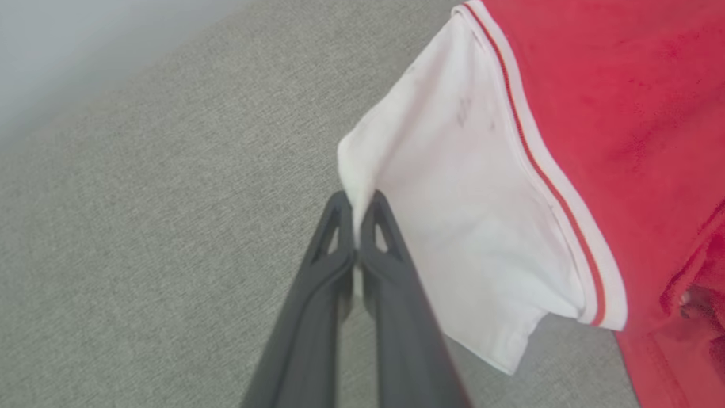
(1) How far is pixel (x=182, y=89) from me, looking through this camera in metres? No need to be exact. Leave out the unit.
Solution: 0.26
(2) Camera-to-pixel (x=169, y=306) range in metres? No need to be exact. Leave out the unit.
Solution: 0.21
(3) Give me the range from the camera to pixel (x=640, y=337). In metres, please. No need to be exact. Leave out the unit.
Solution: 0.17
(4) please estimate depth for pixel (x=567, y=304)
In metres, please. No need to be exact. Leave out the unit.
Solution: 0.17
(5) Check whether the distance from the camera to pixel (x=612, y=321) exceeds 0.3 m. Return a boolean.
Solution: false
